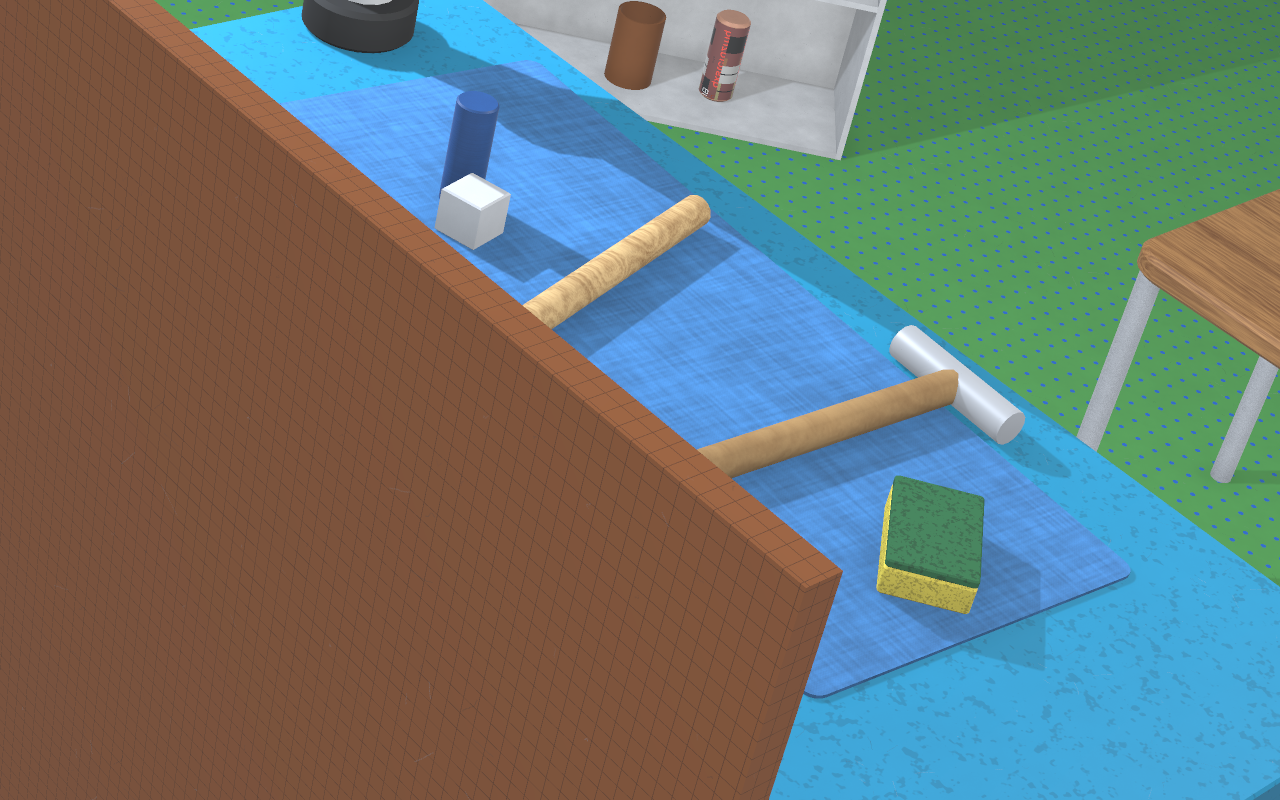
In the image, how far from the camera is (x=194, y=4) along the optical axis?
375.9 centimetres

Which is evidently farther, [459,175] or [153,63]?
[459,175]

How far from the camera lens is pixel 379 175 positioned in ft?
6.034

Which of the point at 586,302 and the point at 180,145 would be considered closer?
the point at 180,145

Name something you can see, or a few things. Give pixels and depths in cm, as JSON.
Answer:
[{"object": "hammer", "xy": [877, 410], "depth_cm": 168.9}, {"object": "cylinder", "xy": [470, 137], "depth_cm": 178.6}]

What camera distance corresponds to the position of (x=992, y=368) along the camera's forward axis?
11.135 feet

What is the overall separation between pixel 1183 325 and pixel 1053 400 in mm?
337

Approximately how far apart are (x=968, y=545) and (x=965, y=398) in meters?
0.183

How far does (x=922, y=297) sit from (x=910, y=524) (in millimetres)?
1953

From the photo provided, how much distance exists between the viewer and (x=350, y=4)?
1.974m

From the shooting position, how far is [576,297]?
1.723m

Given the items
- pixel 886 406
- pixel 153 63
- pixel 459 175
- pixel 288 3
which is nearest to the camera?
pixel 153 63

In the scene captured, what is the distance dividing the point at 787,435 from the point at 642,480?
0.677 meters

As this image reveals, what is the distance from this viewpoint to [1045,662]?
1.544 metres

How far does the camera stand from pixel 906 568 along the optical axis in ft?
5.072

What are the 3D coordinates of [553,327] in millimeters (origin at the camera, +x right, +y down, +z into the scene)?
(-59, -49, 1709)

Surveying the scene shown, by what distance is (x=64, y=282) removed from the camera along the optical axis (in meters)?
1.269

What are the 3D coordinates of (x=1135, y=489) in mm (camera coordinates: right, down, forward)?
(338, 61, 1715)
